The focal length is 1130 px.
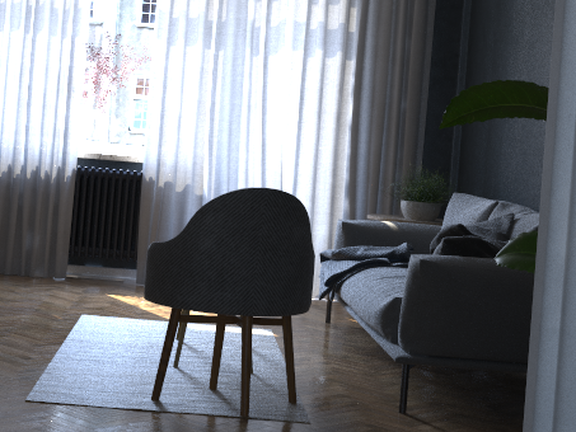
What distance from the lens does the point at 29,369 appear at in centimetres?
448

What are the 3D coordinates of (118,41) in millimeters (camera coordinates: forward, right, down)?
(7663, -1166, -1204)

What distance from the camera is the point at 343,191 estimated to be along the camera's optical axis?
24.4 feet

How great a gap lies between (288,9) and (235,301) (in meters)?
4.15

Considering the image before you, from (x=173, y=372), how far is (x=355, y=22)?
3.44 meters

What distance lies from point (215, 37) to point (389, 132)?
131 centimetres

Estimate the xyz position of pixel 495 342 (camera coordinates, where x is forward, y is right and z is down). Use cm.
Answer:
(426, 76, 46)

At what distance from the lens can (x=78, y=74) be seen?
23.8ft

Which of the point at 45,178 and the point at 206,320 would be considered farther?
the point at 45,178

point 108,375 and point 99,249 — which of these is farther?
point 99,249

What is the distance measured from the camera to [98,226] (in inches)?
295

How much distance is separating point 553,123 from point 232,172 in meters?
6.47

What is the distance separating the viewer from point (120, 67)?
767 centimetres

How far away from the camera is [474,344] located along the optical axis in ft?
14.0

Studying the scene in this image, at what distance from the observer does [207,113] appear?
7357mm

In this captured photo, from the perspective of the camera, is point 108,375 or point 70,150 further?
point 70,150

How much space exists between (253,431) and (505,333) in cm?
105

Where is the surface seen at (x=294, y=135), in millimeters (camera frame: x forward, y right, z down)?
(7411, 41, -532)

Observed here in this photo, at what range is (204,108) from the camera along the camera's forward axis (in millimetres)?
7305

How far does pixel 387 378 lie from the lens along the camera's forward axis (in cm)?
500

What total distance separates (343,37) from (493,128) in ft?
4.23

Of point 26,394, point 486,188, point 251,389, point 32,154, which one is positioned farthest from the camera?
point 32,154

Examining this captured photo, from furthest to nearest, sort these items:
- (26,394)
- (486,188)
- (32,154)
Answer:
(32,154), (486,188), (26,394)
